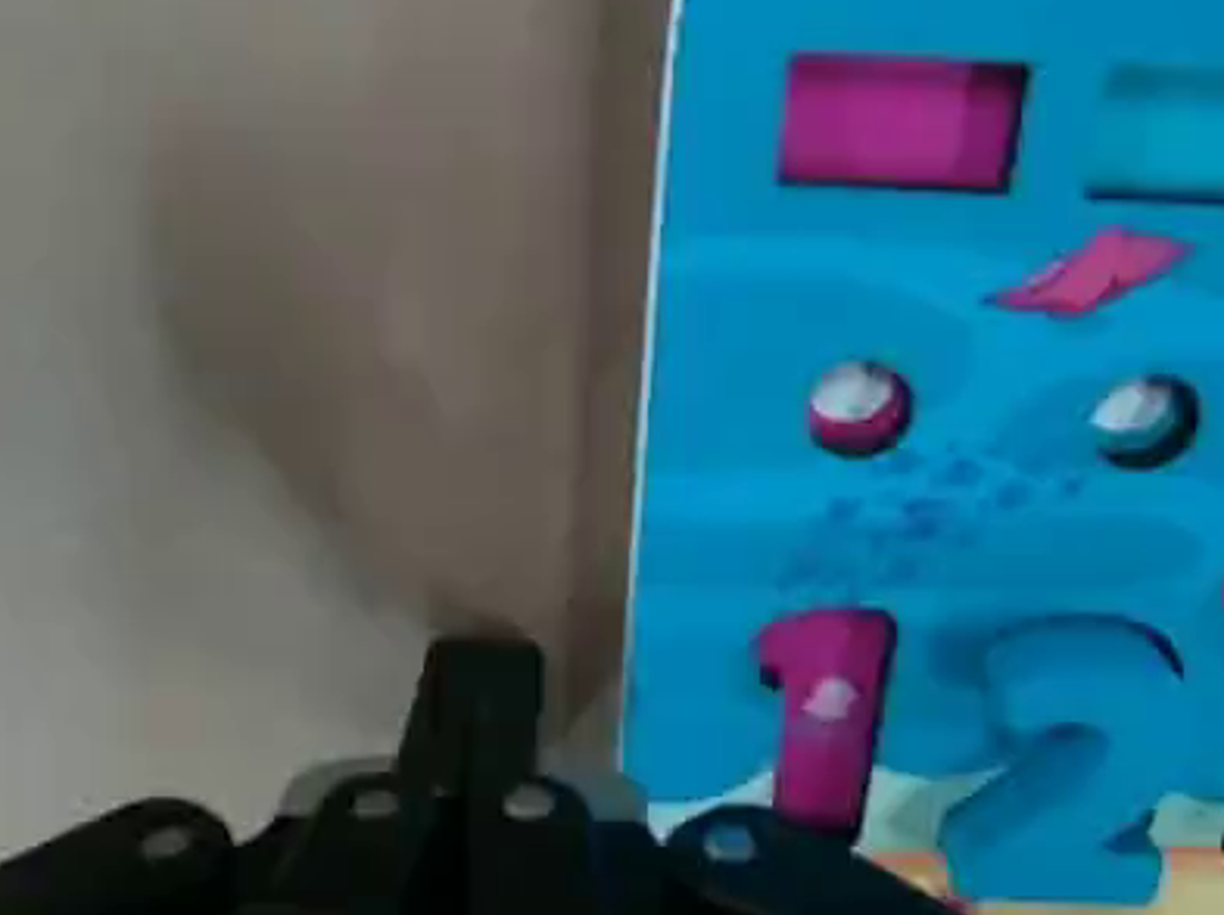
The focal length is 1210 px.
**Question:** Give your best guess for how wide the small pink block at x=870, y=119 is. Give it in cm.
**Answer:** 1.3 cm.

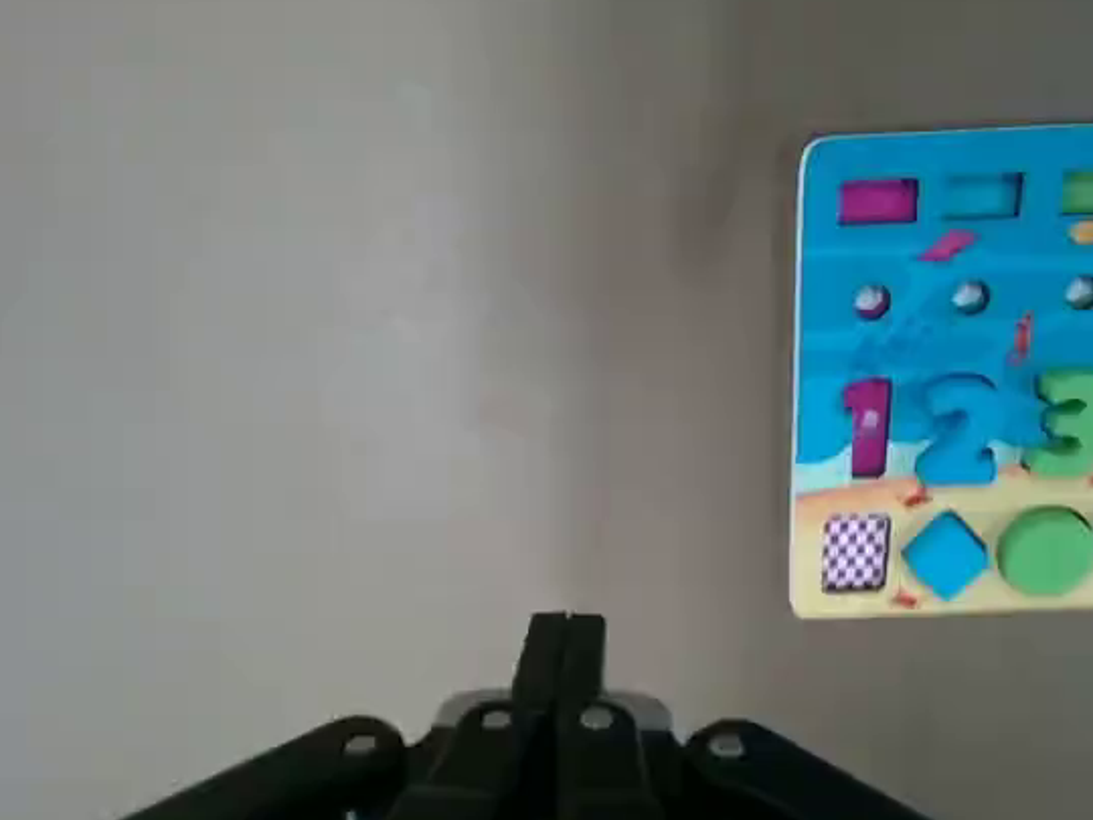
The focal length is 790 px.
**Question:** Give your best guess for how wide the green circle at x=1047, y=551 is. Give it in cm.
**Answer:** 3.6 cm.

